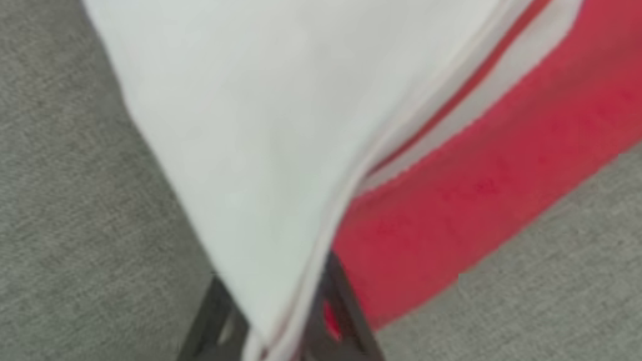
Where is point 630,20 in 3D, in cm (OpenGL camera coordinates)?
(7.5, 3.9, -15.8)

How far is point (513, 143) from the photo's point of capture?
0.155 m

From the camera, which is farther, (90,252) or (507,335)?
(507,335)

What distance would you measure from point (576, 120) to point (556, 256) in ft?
0.113

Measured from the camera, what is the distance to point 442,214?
5.98 inches

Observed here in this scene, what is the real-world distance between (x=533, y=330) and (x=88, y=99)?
12.4cm

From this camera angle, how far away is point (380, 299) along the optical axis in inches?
5.77

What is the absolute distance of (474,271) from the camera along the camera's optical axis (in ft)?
0.510

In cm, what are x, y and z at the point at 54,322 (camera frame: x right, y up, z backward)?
(-6.1, -3.2, -13.1)

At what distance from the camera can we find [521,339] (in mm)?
159

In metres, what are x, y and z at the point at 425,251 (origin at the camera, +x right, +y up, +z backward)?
(0.025, -0.017, -0.151)

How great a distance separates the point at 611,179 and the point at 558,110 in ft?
0.079

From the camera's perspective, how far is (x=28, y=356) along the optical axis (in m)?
0.130

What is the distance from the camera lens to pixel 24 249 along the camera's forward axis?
0.130 m

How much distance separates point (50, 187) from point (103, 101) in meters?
0.023

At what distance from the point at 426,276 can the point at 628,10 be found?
0.081 meters

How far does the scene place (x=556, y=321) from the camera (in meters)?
0.161

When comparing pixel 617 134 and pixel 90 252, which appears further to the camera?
pixel 617 134

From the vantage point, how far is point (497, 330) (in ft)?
0.516
